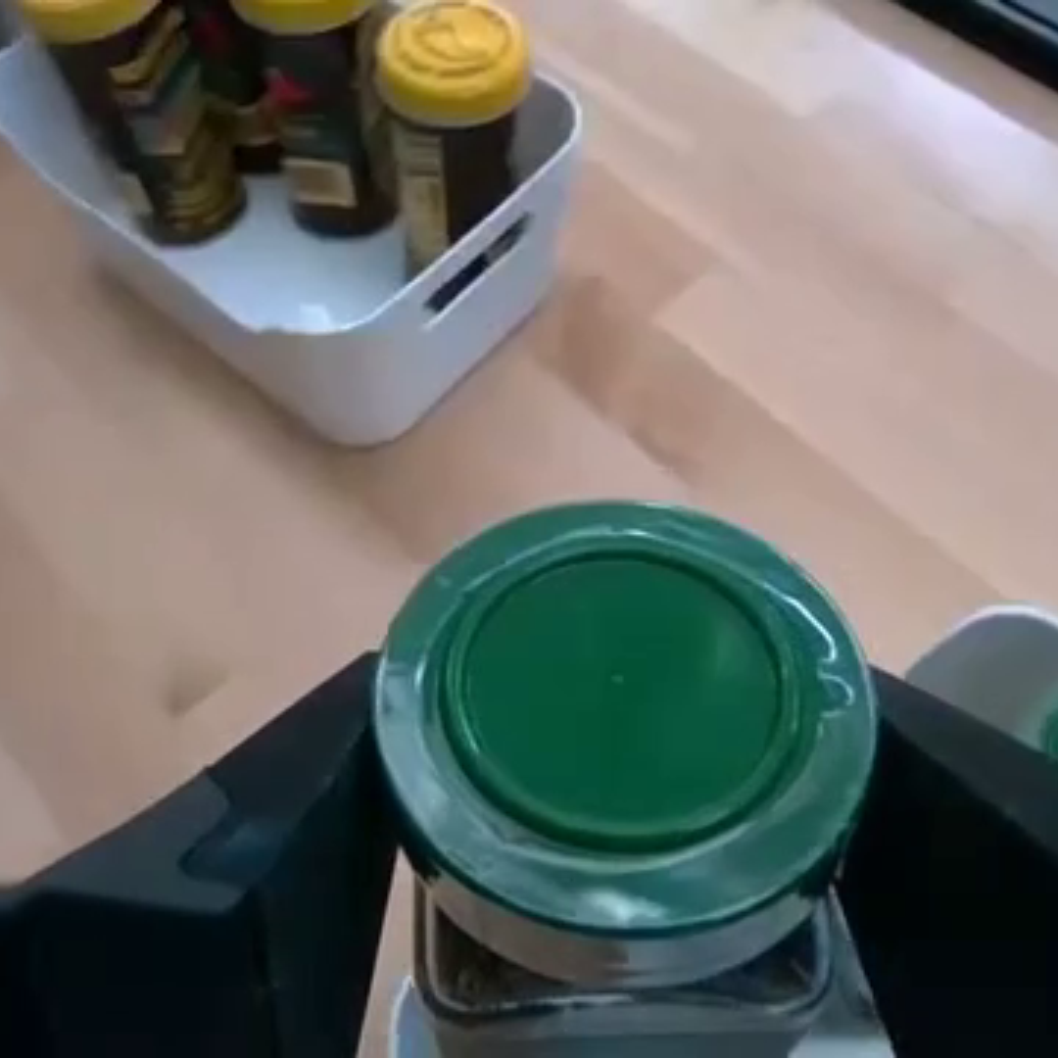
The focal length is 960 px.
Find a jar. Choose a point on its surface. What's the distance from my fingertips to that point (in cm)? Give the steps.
Where the fingertips would meet: pixel (619, 690), depth ≈ 10.9 cm
Jar: pixel (121, 57), depth ≈ 33.1 cm
Ahead = object depth - fingertip depth = 33.1 - 10.9 = 22.2 cm
Right of the fingertips ≈ -15.1 cm
Down from the fingertips ≈ -18.2 cm
Straight-line distance = √(ahead² + right² + down²) = √(22.2² + (-15.1)² + (-18.2)²) = 32.4 cm
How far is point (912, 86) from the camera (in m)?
0.455
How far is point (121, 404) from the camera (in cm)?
38.3
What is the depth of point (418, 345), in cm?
32.6
